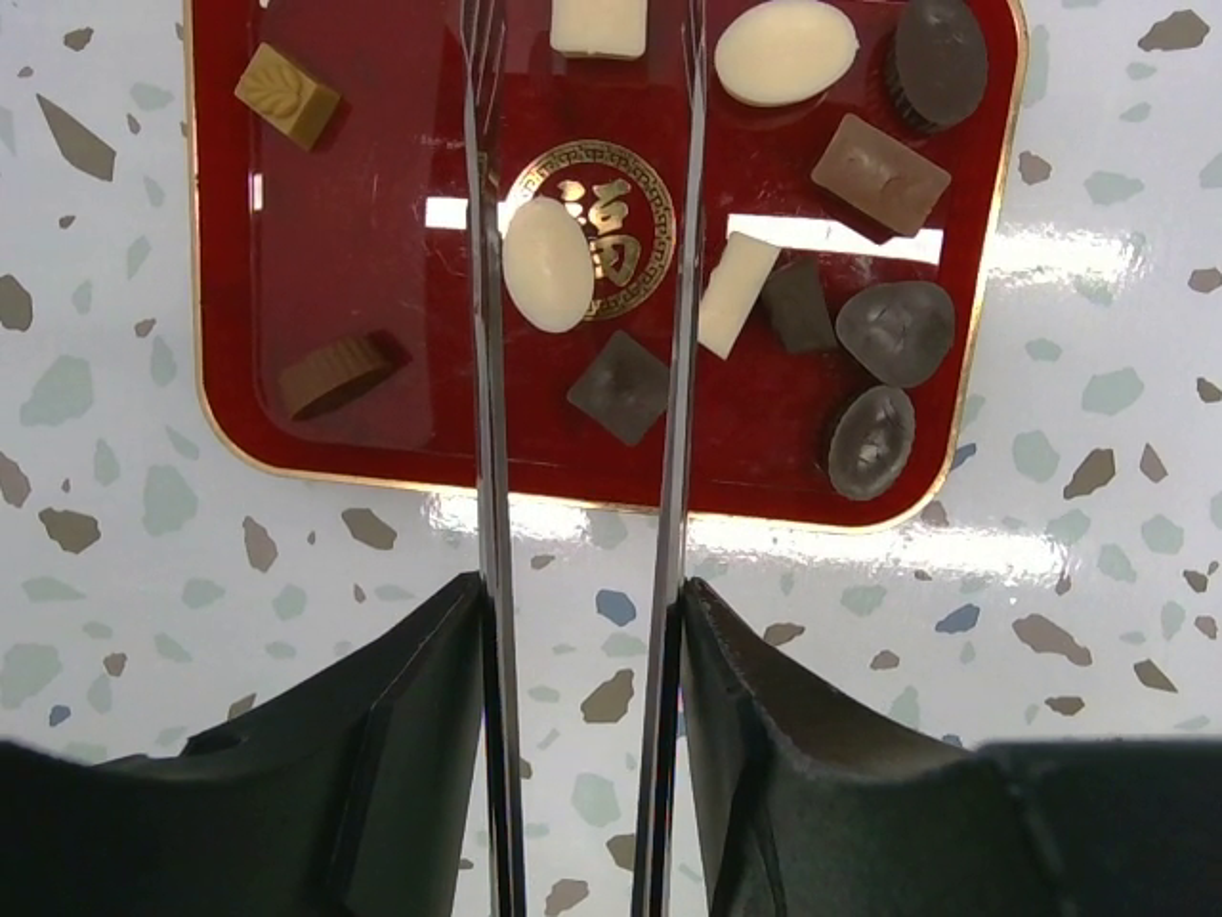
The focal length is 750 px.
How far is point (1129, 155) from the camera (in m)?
0.23
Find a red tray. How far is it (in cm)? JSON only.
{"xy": [329, 243], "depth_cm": 24.3}
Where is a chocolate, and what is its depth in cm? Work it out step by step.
Location: (884, 180)
Edges: (829, 145), (931, 209)
Size in the image = sqrt((931 - 829)^2 + (209 - 145)^2) = 120 px
Real size ≈ 3.5 cm
Distance = focal length * real size / size in the image = 750 * 3.5 / 120 = 21.9 cm
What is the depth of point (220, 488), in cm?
26.6
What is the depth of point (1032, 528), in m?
0.25
